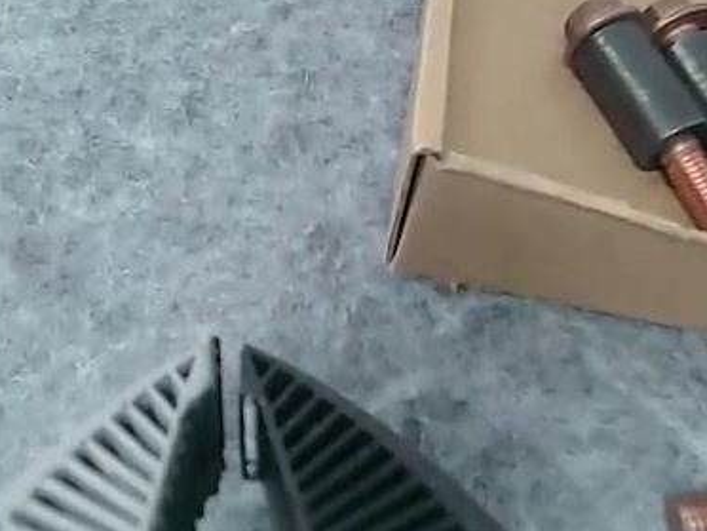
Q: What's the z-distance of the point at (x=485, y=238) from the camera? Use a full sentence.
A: The image puts the point at (x=485, y=238) at a depth of 17.4 centimeters.
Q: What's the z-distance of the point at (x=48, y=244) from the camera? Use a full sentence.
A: The image puts the point at (x=48, y=244) at a depth of 18.9 centimeters.
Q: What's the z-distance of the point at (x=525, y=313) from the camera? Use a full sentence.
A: The image puts the point at (x=525, y=313) at a depth of 19.2 centimeters.
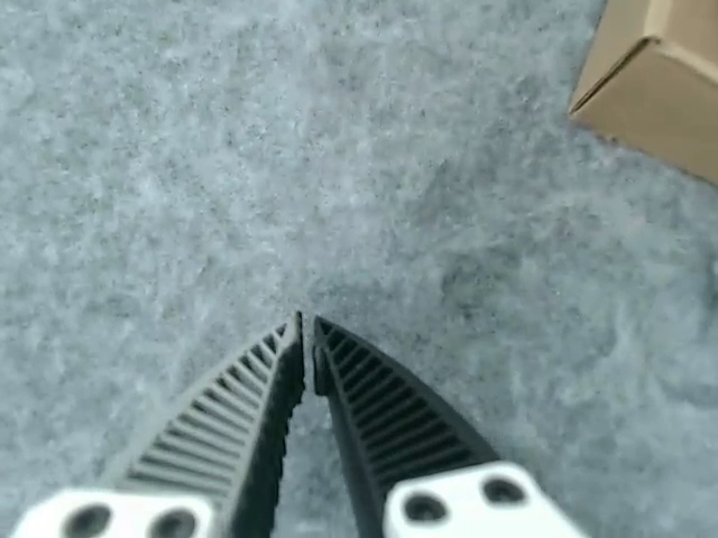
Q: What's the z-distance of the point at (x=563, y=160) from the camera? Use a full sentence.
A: The image puts the point at (x=563, y=160) at a depth of 16.5 centimeters.
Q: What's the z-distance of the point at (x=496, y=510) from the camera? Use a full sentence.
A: The image puts the point at (x=496, y=510) at a depth of 6.9 centimeters.
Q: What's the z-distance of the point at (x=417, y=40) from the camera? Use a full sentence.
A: The image puts the point at (x=417, y=40) at a depth of 17.0 centimeters.
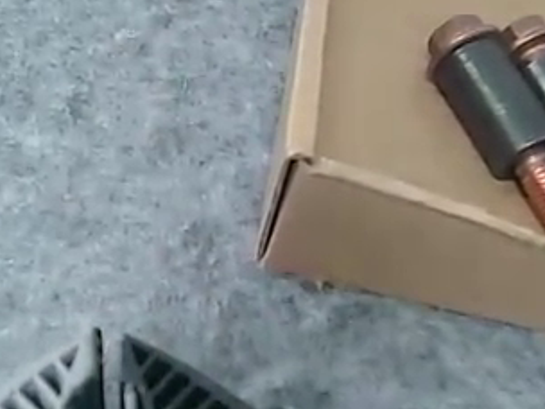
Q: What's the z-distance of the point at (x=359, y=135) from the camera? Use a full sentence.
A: The image puts the point at (x=359, y=135) at a depth of 22.2 centimeters.
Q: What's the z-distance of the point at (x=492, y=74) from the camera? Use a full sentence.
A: The image puts the point at (x=492, y=74) at a depth of 22.0 centimeters.
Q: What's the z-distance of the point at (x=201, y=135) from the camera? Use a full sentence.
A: The image puts the point at (x=201, y=135) at a depth of 21.6 centimeters.
